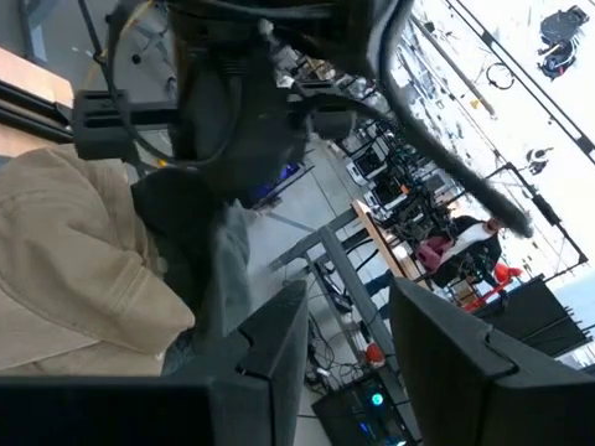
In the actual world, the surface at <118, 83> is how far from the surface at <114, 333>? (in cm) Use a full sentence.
The Euclidean distance from the surface at <118, 83> to the surface at <114, 333> measures 278.3 cm.

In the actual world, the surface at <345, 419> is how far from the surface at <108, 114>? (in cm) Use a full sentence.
The Euclidean distance from the surface at <345, 419> to the surface at <108, 114> measures 245.3 cm.

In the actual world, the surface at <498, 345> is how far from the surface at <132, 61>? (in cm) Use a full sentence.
The Euclidean distance from the surface at <498, 345> to the surface at <132, 61> measures 340.7 cm.

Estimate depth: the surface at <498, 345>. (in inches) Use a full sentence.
The range from the camera to the surface at <498, 345> is 2.6 in.

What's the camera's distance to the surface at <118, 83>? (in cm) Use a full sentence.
The camera sees the surface at <118, 83> at a depth of 263.6 cm.

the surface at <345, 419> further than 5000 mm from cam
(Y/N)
N

